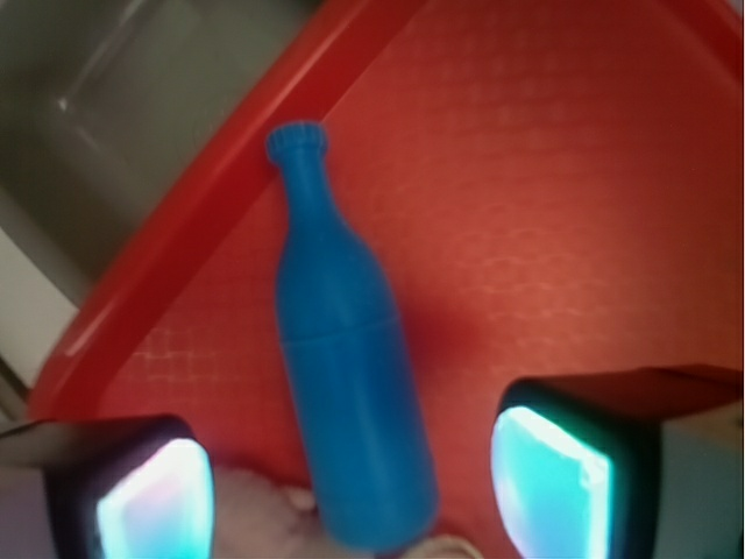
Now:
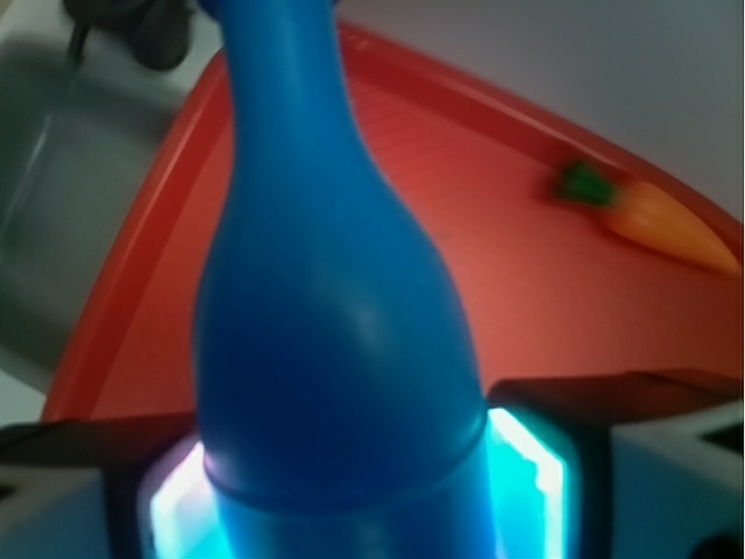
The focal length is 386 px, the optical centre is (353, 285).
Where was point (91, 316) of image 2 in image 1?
[195, 238]
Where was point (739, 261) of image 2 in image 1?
out of view
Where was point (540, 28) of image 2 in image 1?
out of view
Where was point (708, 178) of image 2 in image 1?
out of view
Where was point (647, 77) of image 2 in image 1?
out of view
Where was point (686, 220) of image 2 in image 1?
out of view
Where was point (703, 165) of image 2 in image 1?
out of view
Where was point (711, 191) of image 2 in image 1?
out of view
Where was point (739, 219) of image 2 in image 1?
out of view
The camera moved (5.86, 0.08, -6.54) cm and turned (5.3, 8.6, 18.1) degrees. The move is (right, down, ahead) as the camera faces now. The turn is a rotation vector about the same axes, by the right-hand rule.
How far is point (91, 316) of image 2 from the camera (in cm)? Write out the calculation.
Match in image 1: (195, 238)
Lens distortion: too large to triangulate
Estimated depth ≈ 18.8 cm
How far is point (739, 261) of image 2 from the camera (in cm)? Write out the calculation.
Match in image 1: out of view, so can't triangulate
Estimated depth ≈ 20.8 cm
